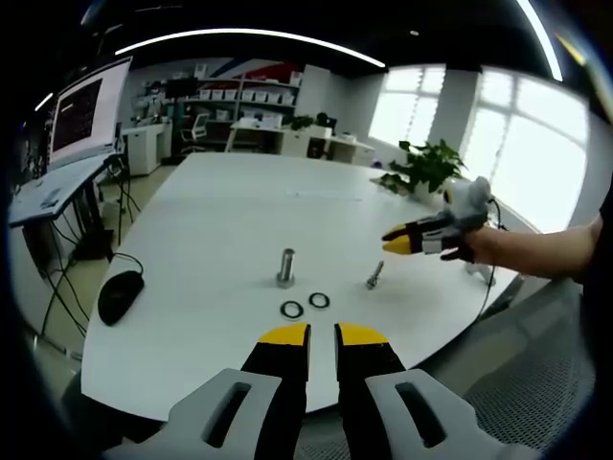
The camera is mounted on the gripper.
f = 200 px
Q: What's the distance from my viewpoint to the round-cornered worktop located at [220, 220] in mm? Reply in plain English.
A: Depth: 444 mm.
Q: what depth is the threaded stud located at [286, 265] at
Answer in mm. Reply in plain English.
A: Depth: 310 mm.
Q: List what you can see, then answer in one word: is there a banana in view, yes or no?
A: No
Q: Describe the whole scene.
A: A wide-angle view looks across a white table in an office-like room, with metal fasteners and two rings lying on it. A person's arm reaches in from the right with a yellow-tipped gripper, and a similar gripper shows at the bottom. A monitor stands on the left, and shelves, a green plant and bright windows are farther back.
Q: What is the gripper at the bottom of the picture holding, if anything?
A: It isn't holding anything; its yellow-tipped jaws are empty.
